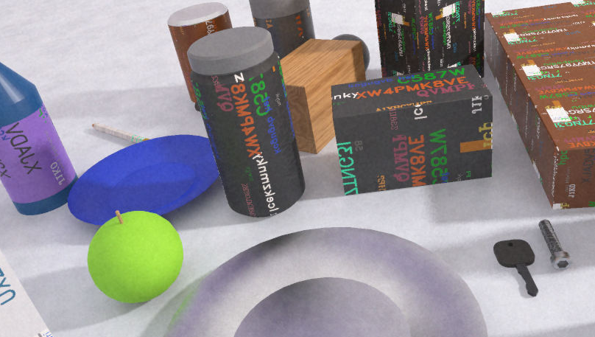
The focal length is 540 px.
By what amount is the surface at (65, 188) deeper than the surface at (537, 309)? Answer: around 20.3 cm
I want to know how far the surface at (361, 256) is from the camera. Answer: around 38.6 cm
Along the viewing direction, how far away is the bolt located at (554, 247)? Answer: around 36.2 cm
